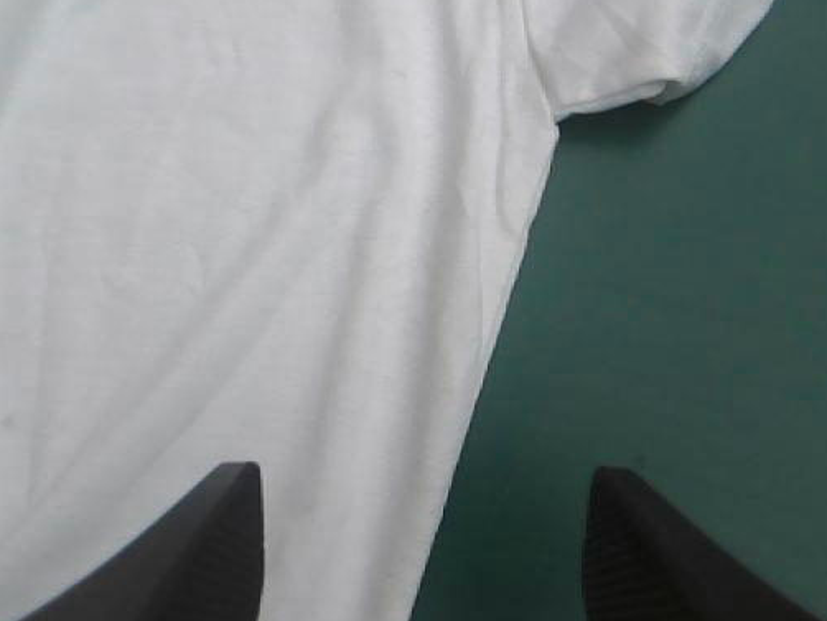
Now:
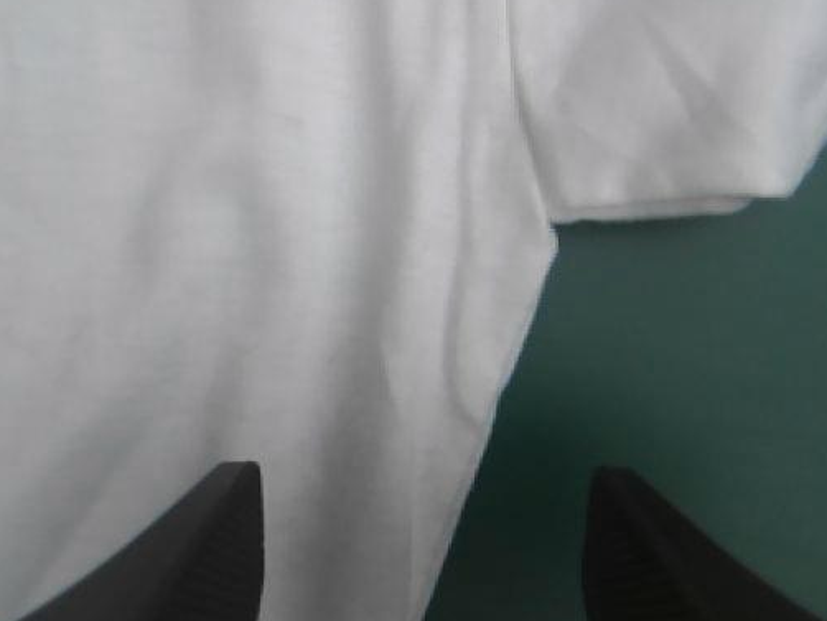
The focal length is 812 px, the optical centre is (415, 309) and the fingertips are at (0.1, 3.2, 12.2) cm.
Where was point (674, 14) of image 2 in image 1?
out of view
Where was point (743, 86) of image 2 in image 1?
[651, 23]
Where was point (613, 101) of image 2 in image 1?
[584, 43]
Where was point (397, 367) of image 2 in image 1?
[468, 196]
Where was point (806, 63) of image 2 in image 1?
[685, 13]
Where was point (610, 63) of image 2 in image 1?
[581, 25]
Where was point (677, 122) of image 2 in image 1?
[619, 51]
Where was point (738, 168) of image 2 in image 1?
[652, 66]
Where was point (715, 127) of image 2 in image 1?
[639, 47]
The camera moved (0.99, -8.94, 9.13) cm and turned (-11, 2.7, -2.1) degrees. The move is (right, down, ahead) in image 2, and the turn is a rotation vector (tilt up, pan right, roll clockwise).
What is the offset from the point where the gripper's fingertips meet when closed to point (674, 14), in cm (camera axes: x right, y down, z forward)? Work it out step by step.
In image 1: out of view, so can't triangulate
Estimated depth ≈ 13.6 cm
Right of the camera = (x − centre x) × depth / focal length = (674 − 415) × 13.6 / 812 = 4.3 cm
Down from the camera = (y − centre y) × depth / focal length = (14 − 309) × 13.6 / 812 = -4.9 cm
Offset = (right, down, depth) − fingertips = (4.3, -4.9, 13.6) − (0.1, 3.2, 12.2) = (4.2, -8.1, 1.4) cm
Between the fingers? no
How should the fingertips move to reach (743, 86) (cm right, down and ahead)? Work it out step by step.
In image 1: (651, 23)
Lens distortion: small
Without the rotation = (651, 23) rotated by (11, -2.7, 2.1) degrees = (644, -153)
Shift in y = -153 − 86 = -239 px
Pixels from centre = -153 − 309 = -462 px
Depth = (focal length × move down − pixels from centre × move ahead) / shift = (812 × (-8.94) − (-462) × 9.13) / (-239) = (-7259.28 − (-4218.06)) / (-239) = -3041.22 / (-239) = 12.7 cm
Right of the camera = (x − centre x) × depth / focal length = (743 − 415) × 12.7 / 812 = 5.1 cm
Down from the camera = (y − centre y) × depth / focal length = (86 − 309) × 12.7 / 812 = -3.5 cm
Offset = (right, down, depth) − fingertips = (5.1, -3.5, 12.7) − (0.1, 3.2, 12.2) = (5.0, -6.7, 0.5) cm
Between the fingers? no
